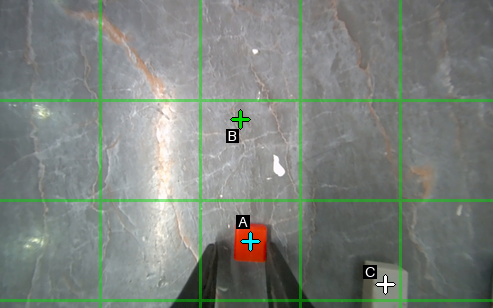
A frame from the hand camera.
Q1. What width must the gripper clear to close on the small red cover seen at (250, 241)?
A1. 0.7 inches

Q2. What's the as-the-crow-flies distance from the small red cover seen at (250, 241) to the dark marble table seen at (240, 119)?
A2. 2.5 inches

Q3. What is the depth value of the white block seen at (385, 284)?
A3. 3.5 inches

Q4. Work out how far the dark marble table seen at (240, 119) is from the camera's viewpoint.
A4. 4.0 inches

